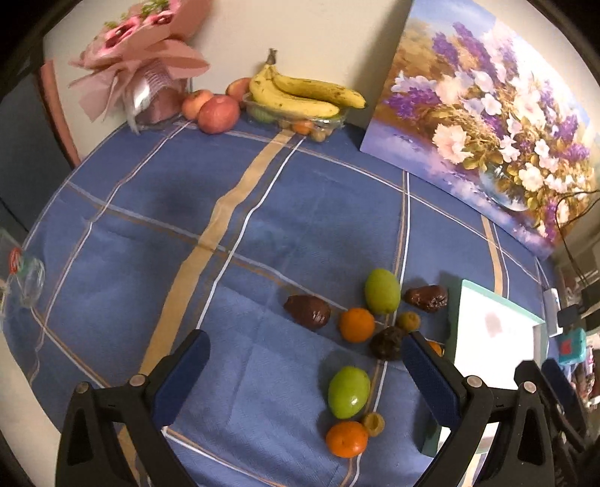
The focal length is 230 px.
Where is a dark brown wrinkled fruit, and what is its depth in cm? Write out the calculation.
Pixel: (309, 311)
Endpoints: (287, 300), (328, 320)
Size in pixels = sqrt((328 - 287)^2 + (320 - 300)^2) = 46 px
Actual size: about 4.3 cm
Depth = focal length * actual size / size in pixels = 230 * 4.3 / 46 = 21.5 cm
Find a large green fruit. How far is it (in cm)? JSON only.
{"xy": [351, 384], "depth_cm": 17.8}
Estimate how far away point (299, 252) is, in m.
0.259
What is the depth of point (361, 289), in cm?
25.1
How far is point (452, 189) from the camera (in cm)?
36.1
